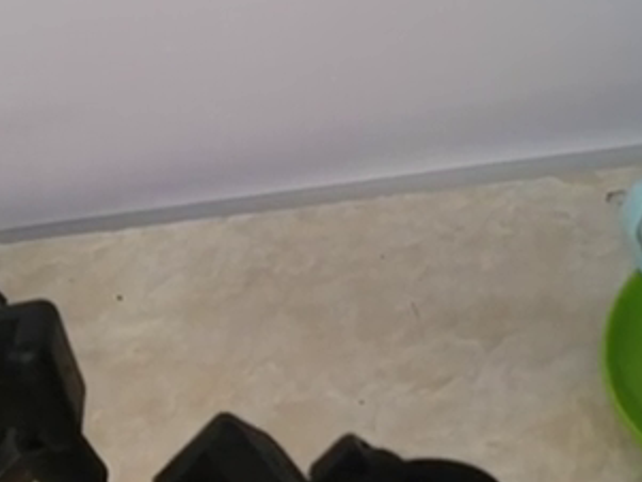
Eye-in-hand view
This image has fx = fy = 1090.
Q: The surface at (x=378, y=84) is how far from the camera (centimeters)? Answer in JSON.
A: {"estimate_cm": 61}
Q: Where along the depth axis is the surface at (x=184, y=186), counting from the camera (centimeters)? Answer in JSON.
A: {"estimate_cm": 69}
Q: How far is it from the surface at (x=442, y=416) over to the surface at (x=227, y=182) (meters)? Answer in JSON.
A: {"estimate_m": 0.25}
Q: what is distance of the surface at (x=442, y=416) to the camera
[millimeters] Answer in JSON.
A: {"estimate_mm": 490}
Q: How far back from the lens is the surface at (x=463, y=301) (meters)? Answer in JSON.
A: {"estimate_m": 0.54}
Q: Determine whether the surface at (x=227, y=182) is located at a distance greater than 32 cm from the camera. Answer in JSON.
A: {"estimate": true}
